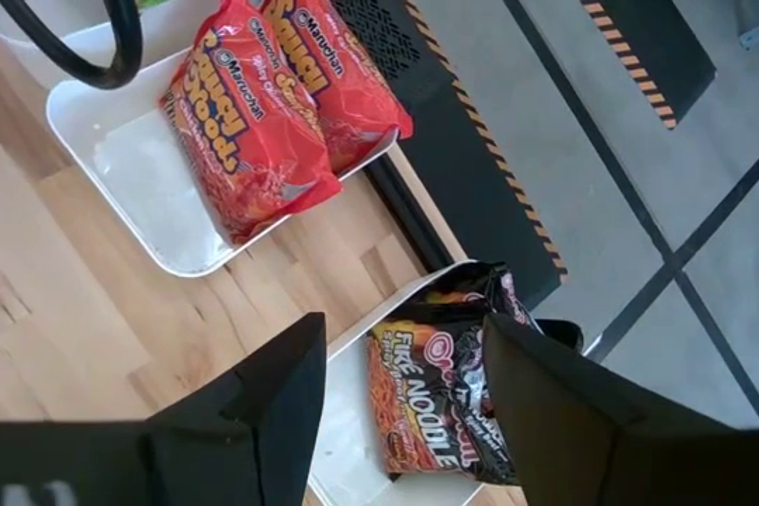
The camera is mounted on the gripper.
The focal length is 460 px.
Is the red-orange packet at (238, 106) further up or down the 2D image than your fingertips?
up

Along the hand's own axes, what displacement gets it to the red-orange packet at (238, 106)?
8.9 cm left, 4.6 cm up, 20.1 cm forward

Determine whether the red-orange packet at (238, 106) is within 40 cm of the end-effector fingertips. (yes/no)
yes

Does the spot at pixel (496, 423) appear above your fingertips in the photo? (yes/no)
no

